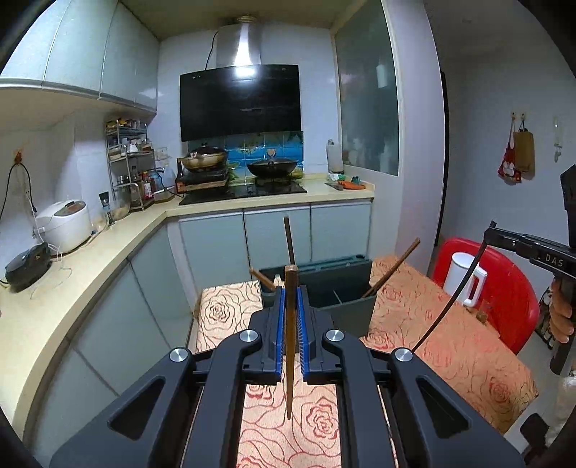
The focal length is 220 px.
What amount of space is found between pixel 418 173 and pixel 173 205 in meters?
1.336

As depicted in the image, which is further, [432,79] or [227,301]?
[432,79]

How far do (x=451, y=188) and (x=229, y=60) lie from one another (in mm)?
2404

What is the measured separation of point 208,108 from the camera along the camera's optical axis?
1.254 meters

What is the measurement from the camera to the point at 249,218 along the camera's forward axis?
1.167 meters

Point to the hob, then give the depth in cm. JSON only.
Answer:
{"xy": [244, 192], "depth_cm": 127.0}

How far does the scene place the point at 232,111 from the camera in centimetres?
129.7

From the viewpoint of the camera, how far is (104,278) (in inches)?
19.42

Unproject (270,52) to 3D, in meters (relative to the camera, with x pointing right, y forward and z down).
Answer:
(-0.126, 1.237, -1.407)

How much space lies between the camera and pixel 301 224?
4.026 ft

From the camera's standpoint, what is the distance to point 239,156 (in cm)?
154.0

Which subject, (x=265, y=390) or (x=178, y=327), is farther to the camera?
(x=178, y=327)

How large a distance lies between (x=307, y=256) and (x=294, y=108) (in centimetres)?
101.8

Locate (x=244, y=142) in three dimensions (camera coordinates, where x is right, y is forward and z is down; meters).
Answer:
(-0.313, 1.504, -0.709)

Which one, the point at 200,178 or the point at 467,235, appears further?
the point at 467,235

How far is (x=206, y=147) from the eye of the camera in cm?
123.1

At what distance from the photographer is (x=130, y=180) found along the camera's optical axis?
1.023 m

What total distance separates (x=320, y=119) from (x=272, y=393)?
1.714 metres
